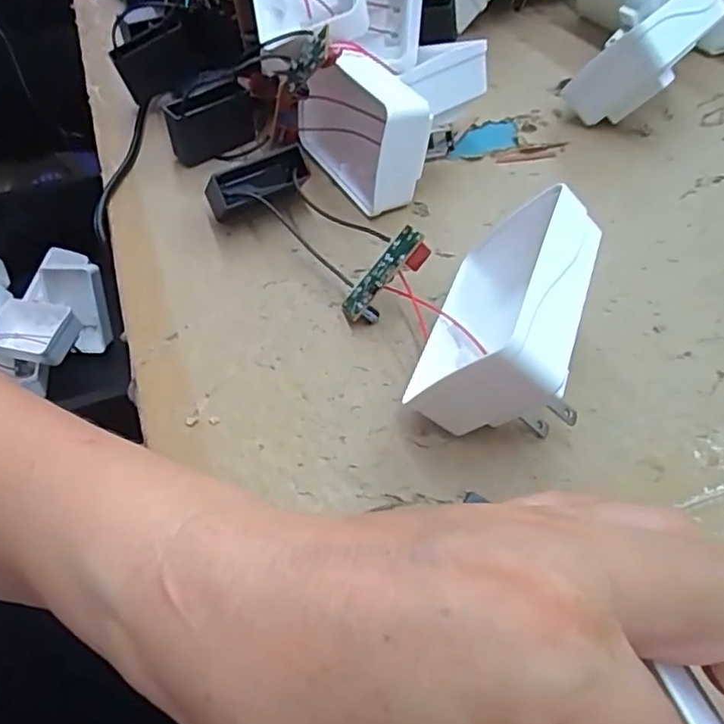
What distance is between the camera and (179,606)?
11.0cm

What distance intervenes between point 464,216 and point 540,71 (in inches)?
6.53

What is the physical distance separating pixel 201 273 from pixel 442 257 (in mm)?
117

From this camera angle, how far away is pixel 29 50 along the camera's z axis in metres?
0.888

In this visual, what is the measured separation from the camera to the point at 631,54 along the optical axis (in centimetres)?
32.1

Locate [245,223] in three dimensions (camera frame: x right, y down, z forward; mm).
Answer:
(-61, -71, 315)

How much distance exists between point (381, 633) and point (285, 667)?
18 millimetres

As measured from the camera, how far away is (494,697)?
0.290 ft

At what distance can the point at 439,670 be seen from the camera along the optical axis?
0.298 ft

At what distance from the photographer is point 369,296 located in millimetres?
258

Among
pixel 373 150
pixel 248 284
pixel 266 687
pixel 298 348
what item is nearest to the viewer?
pixel 266 687

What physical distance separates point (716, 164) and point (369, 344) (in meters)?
0.216

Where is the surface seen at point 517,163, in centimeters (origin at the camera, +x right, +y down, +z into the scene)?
(8.4, -10.7, 34.3)

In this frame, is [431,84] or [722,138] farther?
[722,138]

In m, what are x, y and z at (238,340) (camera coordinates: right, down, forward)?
(-0.054, -0.009, 0.258)

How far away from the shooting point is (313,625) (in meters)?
0.100

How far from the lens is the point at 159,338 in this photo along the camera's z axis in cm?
26.2

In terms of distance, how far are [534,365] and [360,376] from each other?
8.0cm

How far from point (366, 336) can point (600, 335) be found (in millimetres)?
98

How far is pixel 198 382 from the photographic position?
243 mm

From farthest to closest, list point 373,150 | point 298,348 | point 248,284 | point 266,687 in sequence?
point 373,150 > point 248,284 > point 298,348 > point 266,687

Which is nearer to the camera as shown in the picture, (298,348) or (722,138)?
(298,348)

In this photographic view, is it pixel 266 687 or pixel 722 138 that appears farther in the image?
pixel 722 138
